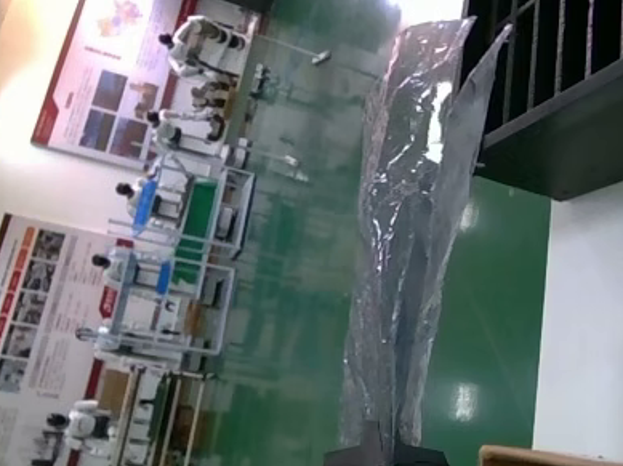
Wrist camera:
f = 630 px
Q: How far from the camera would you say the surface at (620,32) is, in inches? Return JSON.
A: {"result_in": 18.9}
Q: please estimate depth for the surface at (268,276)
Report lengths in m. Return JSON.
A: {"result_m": 5.566}
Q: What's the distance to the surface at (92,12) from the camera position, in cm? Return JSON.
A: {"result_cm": 815.0}
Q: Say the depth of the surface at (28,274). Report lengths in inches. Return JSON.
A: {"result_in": 294.9}
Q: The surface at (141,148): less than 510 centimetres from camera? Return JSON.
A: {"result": false}
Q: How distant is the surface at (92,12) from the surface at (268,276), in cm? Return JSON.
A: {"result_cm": 479.1}
